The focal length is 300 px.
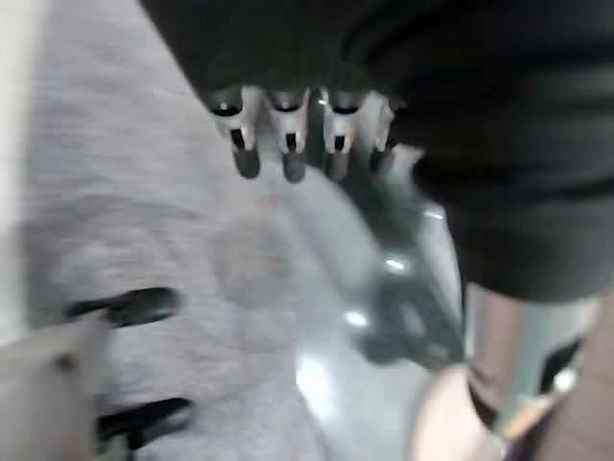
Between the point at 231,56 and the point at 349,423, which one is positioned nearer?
the point at 231,56

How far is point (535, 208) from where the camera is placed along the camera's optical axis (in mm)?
46

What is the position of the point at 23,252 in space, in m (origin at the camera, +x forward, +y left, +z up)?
(0.532, 0.510, -0.007)

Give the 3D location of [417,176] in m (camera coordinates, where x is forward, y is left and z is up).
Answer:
(0.071, -0.025, 0.017)

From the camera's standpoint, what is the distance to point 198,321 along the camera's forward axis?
668mm

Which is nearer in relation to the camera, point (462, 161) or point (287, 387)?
point (462, 161)

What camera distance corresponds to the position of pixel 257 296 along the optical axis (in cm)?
72.9

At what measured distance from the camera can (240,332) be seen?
71.4cm

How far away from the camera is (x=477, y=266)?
62mm

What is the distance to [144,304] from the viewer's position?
1.952 feet

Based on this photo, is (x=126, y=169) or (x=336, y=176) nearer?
(x=336, y=176)

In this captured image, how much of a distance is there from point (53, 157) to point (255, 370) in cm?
59.6

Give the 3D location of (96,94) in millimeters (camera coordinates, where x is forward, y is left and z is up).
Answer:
(572, 410, 290)

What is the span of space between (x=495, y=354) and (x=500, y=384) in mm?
11

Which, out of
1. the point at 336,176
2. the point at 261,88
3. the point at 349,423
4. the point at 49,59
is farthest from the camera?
the point at 349,423

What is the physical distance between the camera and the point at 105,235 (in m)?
0.585

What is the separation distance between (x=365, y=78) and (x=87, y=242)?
66.8 centimetres

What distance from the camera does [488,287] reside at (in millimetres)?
61

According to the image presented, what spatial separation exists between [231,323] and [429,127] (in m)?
0.706

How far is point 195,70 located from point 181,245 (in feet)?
2.036

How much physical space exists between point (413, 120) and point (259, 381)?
0.779m

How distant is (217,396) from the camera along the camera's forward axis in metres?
0.695

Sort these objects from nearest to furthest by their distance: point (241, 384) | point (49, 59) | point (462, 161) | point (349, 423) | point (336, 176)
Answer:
1. point (462, 161)
2. point (336, 176)
3. point (49, 59)
4. point (241, 384)
5. point (349, 423)
